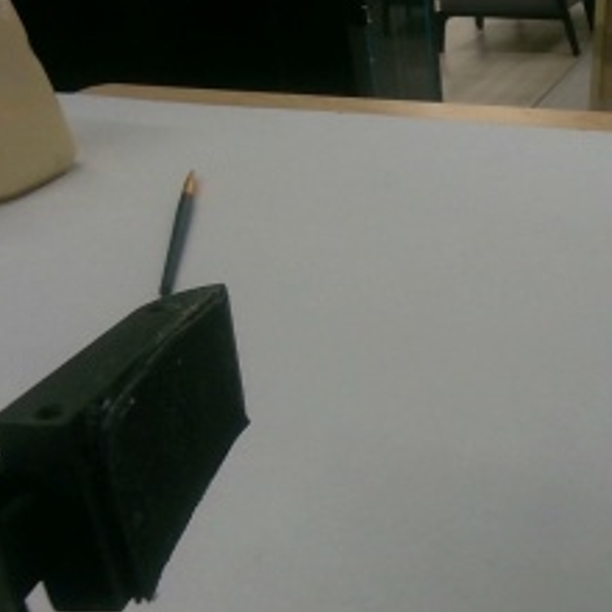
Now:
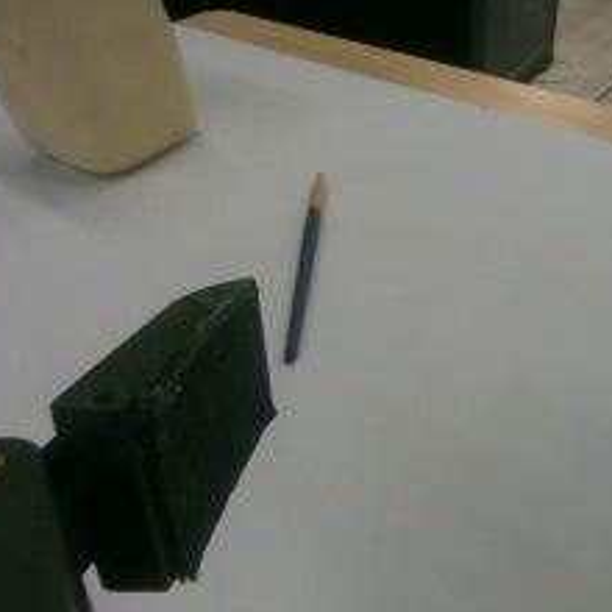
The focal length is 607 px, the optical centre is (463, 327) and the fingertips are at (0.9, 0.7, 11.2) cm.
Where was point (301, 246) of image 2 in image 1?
[172, 232]
